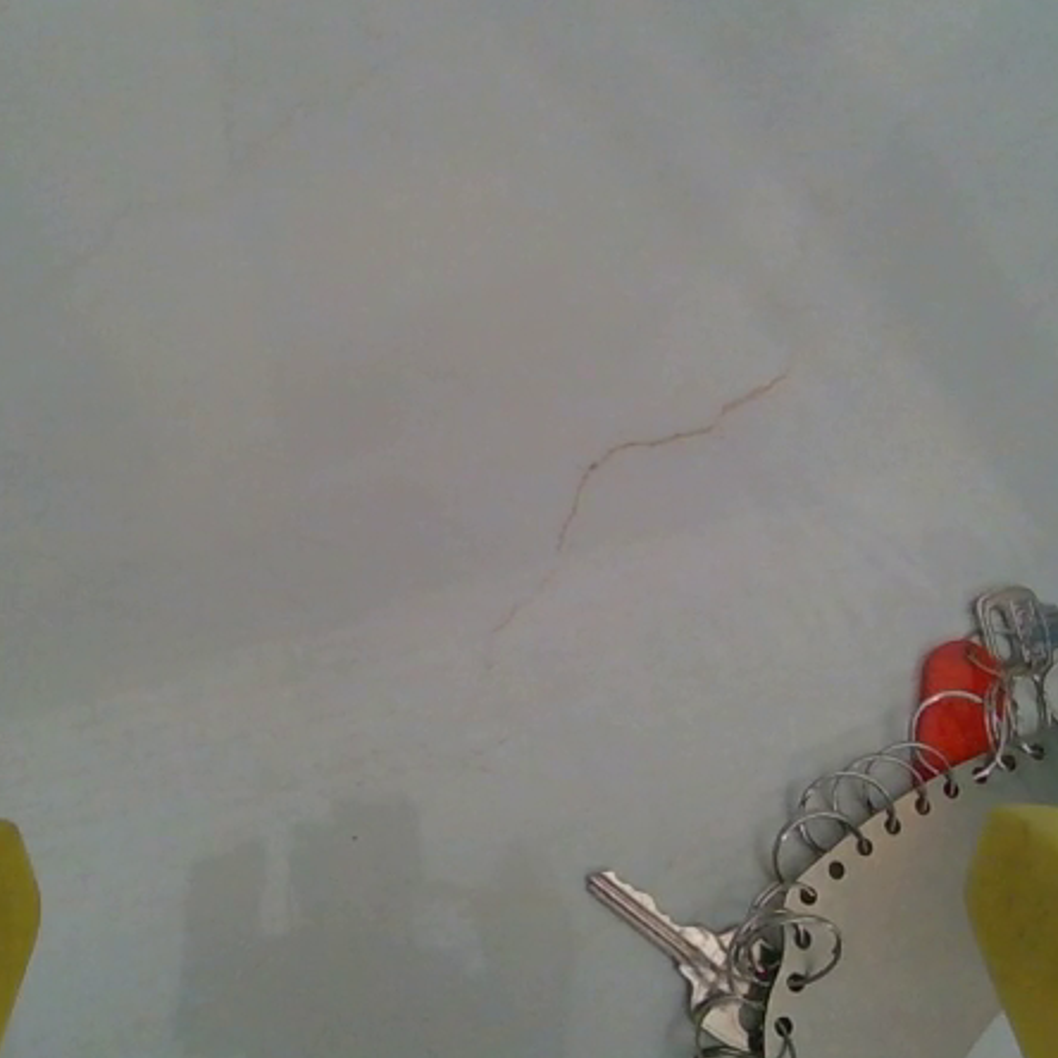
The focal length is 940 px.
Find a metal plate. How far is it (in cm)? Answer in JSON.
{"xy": [906, 1002], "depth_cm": 22.2}
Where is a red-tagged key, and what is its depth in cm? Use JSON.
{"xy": [961, 666], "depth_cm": 25.1}
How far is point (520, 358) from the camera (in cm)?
26.7
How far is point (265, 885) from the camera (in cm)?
21.3
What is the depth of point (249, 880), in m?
0.213
